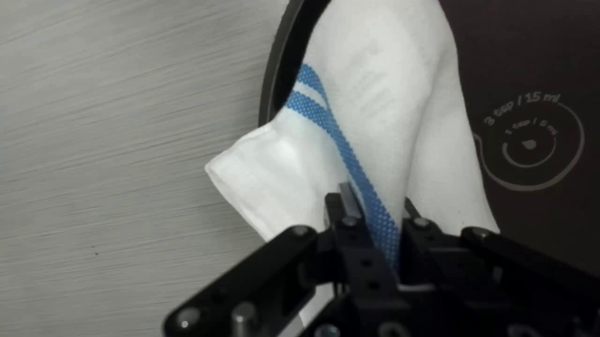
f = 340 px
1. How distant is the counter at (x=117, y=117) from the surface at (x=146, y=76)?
4.2 cm.
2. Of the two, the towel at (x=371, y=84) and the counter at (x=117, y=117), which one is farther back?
The counter.
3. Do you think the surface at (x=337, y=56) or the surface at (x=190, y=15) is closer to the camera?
The surface at (x=337, y=56).
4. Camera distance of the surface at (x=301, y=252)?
10.9 cm.
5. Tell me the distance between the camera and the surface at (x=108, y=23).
24.9 cm.
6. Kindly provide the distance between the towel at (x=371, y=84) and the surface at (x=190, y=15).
15.6 cm.
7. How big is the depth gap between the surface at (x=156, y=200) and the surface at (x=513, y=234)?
4.5 cm.
